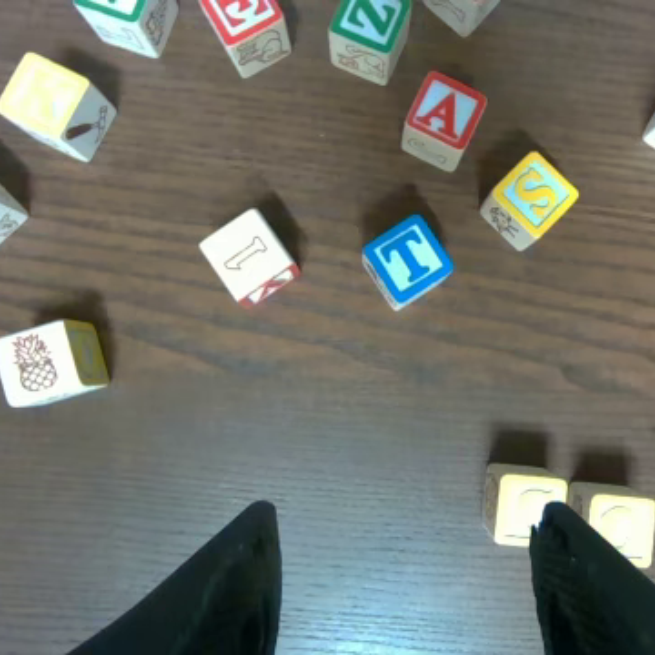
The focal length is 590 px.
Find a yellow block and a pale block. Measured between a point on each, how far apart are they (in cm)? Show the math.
Yellow block: pixel (44, 91), depth ≈ 25.3 cm
Pale block: pixel (521, 488), depth ≈ 25.5 cm
Difference in the image plane ≈ 26.8 cm
Depth difference = 25.5 - 25.3 = 0.2 cm
Total distance = sqrt(difference in the image plane^2 + depth difference^2) = sqrt(26.8^2 + 0.2^2) = 26.8 cm
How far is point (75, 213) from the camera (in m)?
0.280
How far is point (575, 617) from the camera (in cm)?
7.4
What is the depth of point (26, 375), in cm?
24.3
